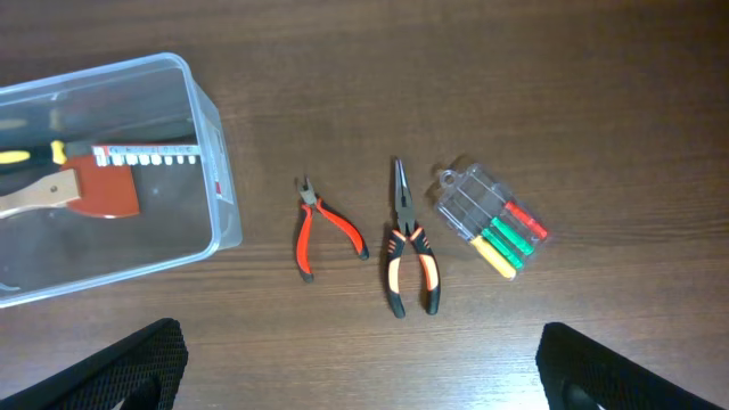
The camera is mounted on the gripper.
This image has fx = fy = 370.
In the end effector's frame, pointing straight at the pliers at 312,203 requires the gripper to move down.
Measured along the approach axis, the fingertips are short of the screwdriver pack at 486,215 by 0.290 m.
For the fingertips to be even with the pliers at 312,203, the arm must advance 0.296 m.
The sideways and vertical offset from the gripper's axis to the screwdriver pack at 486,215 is 0.135 m right and 0.108 m down.
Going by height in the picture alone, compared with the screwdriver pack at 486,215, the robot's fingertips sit lower.
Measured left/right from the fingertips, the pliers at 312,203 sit 0.055 m left.
